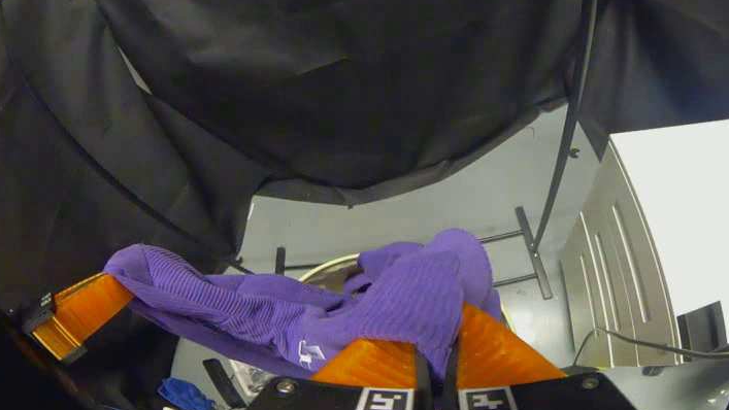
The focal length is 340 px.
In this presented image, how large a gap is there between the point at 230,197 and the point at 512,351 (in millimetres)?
1153

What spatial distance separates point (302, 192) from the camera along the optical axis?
3.999 feet

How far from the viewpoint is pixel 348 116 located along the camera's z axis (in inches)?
36.21

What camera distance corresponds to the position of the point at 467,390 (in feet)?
0.24

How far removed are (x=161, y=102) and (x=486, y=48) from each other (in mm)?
990

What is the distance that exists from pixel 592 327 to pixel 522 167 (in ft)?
2.48

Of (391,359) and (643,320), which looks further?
(643,320)

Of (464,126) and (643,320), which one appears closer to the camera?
(643,320)

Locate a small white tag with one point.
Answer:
(305,355)

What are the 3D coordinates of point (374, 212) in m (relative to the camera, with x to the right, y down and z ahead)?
(0.041, 0.037, 1.348)

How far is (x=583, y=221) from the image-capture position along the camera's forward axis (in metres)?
0.59

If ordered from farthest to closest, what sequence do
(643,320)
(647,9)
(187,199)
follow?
(187,199)
(647,9)
(643,320)

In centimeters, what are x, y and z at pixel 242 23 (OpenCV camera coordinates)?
(-34.1, -49.3, 68.1)

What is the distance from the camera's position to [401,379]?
3.52 inches

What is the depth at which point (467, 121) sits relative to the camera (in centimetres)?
98.1

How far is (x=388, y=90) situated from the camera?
2.779 ft

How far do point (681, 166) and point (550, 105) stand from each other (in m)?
0.78

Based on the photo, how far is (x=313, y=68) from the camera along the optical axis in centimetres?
78.4
